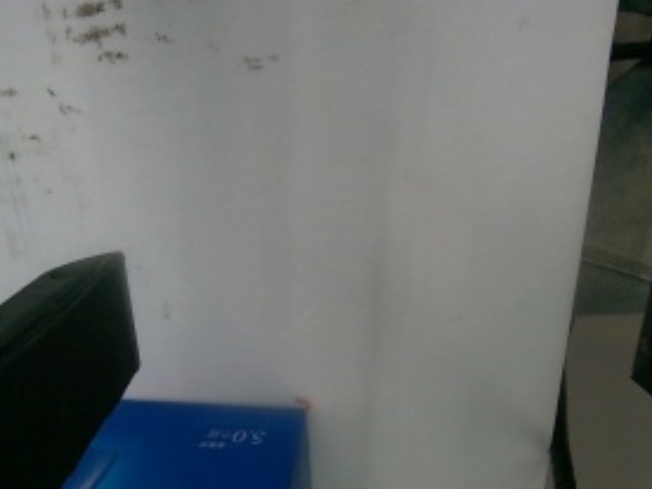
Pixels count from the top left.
* **the spot at pixel (442, 464)/the blue box located at (190, 476) farther from lens:** The spot at pixel (442, 464)
* **depth of the sheet located at (329, 206):** 10.2 inches
* **camera-to-spot at pixel (466, 261) distance:** 10.3 inches
* **lens-to-spot at pixel (483, 109) distance:** 9.4 inches
* **which nearer the spot at pixel (303, 464) or the spot at pixel (15, 435):** The spot at pixel (15, 435)
* **distance between the spot at pixel (303, 464) and the sheet located at (329, 206):** 5.7 inches
* **the spot at pixel (112, 138) depth from viewpoint:** 10.2 inches
* **camera range to the spot at pixel (516, 424):** 11.3 inches
